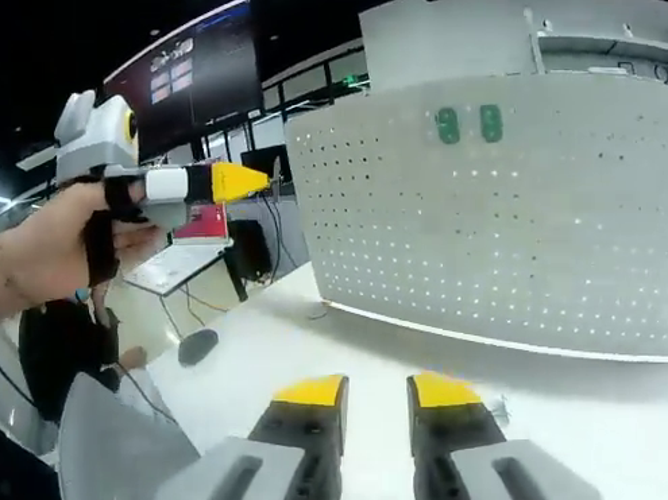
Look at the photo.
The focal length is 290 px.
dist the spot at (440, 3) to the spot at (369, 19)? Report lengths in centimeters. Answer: That's roughly 81 cm.
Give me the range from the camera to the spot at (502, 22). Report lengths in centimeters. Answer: 161 cm or so.
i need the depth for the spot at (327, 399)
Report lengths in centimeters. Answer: It's 8 cm away.
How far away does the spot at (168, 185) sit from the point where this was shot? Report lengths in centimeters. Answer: It's about 17 cm away.
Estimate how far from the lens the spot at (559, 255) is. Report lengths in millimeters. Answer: Looks like 258 mm.
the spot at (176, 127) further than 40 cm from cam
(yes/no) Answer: Yes
